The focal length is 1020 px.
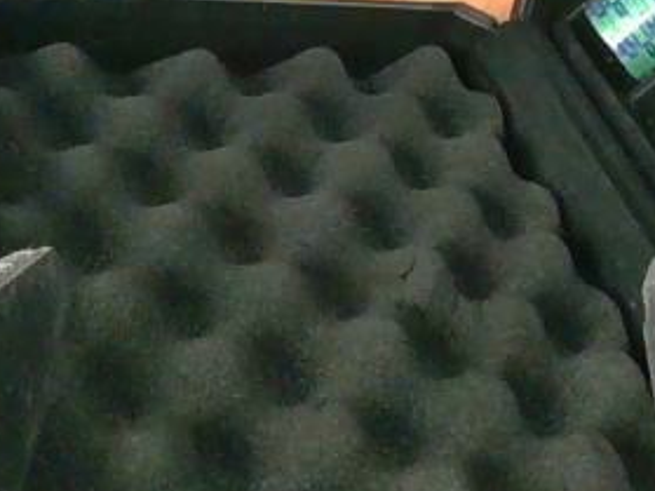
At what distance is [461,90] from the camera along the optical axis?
393 mm

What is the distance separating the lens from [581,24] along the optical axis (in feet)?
1.300

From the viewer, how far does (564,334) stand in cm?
32.4

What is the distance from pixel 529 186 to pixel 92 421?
0.592 ft

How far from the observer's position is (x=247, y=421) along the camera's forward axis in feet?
0.900

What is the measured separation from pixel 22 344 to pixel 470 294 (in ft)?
0.681

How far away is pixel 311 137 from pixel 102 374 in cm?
12.3

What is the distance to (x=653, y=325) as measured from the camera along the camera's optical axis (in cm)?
14.4

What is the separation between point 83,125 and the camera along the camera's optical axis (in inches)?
13.02

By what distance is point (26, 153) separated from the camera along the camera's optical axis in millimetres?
312

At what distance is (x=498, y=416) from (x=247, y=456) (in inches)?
2.89

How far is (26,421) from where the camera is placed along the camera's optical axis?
142 millimetres

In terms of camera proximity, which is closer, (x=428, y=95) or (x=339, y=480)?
(x=339, y=480)

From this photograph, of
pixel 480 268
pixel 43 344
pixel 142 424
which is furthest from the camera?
pixel 480 268

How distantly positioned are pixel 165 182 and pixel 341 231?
58 millimetres

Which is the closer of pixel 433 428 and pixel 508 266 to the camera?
pixel 433 428

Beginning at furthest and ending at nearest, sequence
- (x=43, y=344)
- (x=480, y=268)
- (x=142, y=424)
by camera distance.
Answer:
(x=480, y=268) → (x=142, y=424) → (x=43, y=344)

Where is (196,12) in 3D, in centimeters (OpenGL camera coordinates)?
(-4.7, 8.4, -36.5)

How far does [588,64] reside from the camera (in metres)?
0.389

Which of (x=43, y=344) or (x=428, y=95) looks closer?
(x=43, y=344)

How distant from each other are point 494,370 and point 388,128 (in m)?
0.108

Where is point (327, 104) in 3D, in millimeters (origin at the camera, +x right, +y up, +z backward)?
(1, 52, -372)

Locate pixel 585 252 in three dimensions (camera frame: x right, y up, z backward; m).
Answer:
(0.091, -0.002, -0.352)
